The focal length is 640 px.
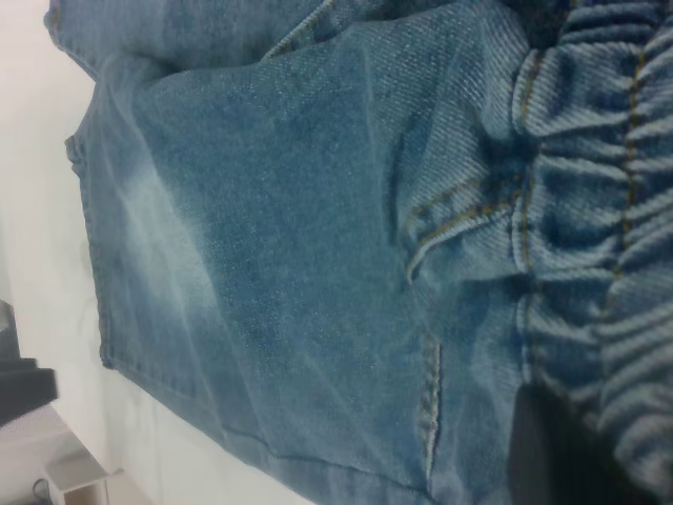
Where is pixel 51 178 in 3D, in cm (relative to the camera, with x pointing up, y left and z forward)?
(7.7, 26.9, 62.0)

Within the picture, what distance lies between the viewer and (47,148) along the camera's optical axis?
24.20 inches

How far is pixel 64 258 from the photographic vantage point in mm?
625

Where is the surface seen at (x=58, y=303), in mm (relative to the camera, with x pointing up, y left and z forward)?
(-48, 289, 684)

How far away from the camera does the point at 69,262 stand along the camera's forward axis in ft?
2.00

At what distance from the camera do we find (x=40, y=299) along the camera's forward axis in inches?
30.12

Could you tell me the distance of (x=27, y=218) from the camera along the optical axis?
0.75 m

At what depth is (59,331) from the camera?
0.70m

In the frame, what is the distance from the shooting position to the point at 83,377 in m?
0.65

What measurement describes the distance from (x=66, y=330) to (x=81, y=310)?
0.08 metres

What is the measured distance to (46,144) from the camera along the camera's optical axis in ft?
2.01

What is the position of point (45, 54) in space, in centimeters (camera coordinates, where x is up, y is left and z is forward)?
(17.8, 24.8, 56.2)

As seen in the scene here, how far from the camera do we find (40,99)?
1.992ft
